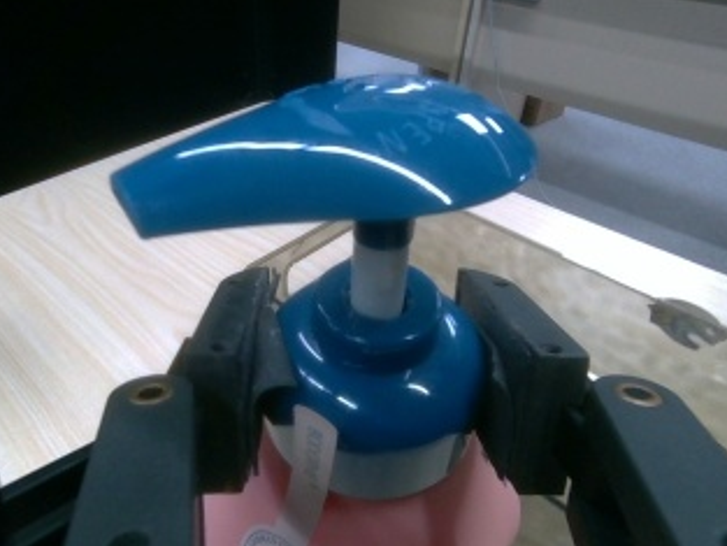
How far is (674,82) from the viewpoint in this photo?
4.624ft

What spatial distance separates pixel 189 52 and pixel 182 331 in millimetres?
1168

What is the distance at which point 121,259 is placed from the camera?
41.2cm

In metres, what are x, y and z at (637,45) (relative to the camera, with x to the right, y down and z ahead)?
(0.731, -0.612, 1.421)

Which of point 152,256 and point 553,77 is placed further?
point 553,77

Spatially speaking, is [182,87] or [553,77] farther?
[553,77]

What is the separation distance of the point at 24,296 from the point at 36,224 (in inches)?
4.10

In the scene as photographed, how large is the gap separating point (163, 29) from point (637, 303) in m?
1.25

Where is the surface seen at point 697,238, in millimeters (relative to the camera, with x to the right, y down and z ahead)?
(1030, -108, 1662)

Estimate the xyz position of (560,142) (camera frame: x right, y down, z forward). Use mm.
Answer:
(802, -534, 2150)

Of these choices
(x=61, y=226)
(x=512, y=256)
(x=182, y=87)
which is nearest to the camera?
(x=512, y=256)

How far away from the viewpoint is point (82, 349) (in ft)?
1.10

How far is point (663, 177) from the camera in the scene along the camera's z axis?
6.431ft

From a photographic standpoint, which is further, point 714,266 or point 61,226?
point 714,266

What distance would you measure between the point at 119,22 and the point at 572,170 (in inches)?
63.26

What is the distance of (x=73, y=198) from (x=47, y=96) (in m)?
0.69

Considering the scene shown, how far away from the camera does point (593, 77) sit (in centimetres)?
152.5

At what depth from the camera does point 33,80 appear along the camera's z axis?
3.105 ft

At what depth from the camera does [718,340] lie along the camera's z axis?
29.1 cm

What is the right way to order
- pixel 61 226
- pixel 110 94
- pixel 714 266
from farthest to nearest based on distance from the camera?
pixel 714 266 → pixel 110 94 → pixel 61 226

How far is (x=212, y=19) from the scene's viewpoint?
1.31 meters

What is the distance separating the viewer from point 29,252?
411 millimetres

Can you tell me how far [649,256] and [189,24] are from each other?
4.022 ft
